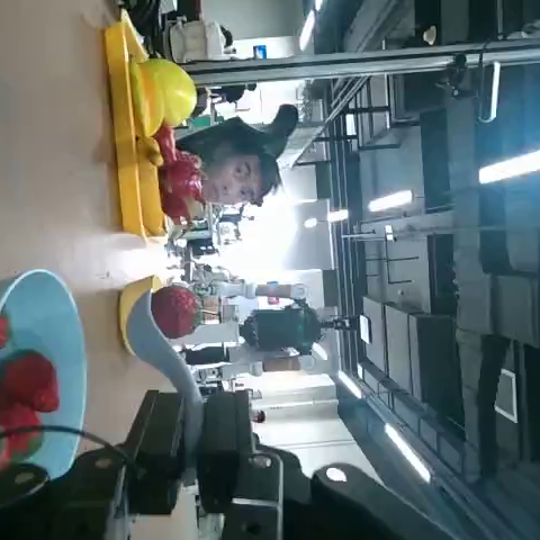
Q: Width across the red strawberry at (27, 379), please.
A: 1.3 in
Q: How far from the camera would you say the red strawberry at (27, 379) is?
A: 9.5 in
